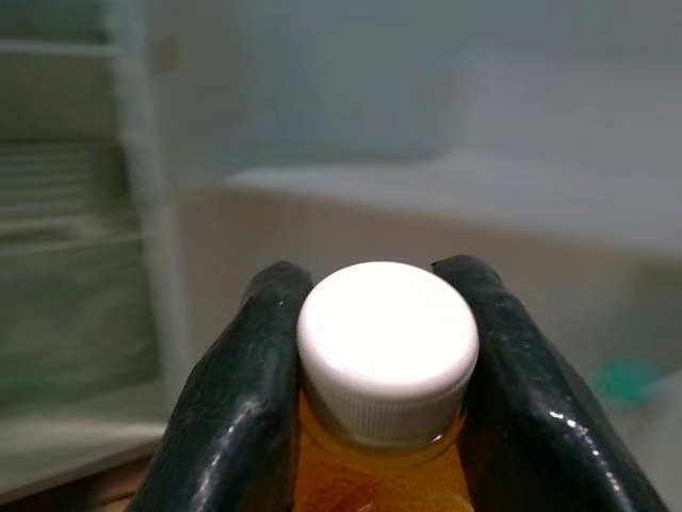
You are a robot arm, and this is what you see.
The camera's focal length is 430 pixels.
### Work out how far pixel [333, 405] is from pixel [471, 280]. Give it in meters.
0.03 m

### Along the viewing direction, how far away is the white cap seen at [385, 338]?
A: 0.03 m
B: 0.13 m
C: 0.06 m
C

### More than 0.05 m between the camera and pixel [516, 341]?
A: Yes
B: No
A

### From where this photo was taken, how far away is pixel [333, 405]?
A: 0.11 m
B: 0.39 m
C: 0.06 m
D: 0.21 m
C

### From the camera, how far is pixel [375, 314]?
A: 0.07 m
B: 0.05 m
A

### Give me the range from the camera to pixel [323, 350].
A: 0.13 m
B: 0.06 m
B

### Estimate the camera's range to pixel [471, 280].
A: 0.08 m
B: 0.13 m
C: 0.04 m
A

